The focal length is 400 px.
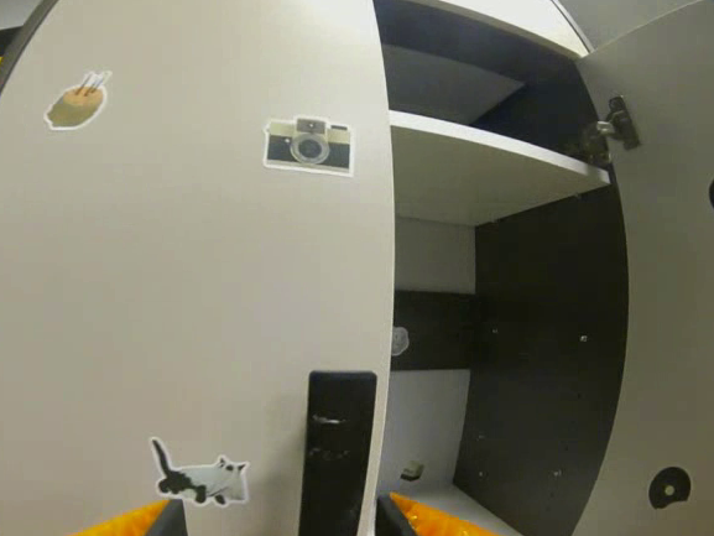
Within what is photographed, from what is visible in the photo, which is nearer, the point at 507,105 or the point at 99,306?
the point at 99,306

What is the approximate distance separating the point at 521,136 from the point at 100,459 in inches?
21.92

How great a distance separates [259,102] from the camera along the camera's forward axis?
210 mm

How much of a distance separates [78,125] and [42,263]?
0.095m

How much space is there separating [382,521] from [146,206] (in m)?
0.202

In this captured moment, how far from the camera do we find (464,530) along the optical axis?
103 mm

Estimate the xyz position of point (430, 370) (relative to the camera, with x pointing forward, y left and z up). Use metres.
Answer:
(0.555, -0.111, -0.166)

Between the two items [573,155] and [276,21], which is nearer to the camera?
[276,21]

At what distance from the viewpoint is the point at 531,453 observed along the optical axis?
40.1 centimetres

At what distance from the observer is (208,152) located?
0.644 feet

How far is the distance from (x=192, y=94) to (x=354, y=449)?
0.233 m

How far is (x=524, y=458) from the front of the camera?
412 mm

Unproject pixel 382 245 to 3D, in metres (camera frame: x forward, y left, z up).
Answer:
(0.217, -0.015, 0.014)

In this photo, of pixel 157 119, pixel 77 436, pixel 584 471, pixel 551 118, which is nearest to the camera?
pixel 77 436

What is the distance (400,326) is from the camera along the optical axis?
0.548 metres

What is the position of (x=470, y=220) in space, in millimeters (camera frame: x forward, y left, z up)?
(556, -166, 79)

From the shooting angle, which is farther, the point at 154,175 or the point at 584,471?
the point at 584,471

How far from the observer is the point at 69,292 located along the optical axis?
0.163 meters

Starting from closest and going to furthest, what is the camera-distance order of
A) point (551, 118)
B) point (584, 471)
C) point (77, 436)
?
point (77, 436) < point (584, 471) < point (551, 118)

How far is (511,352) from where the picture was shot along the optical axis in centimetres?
48.1

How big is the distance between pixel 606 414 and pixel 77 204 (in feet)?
1.493

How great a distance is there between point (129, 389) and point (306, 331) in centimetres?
9.9

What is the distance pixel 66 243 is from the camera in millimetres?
165
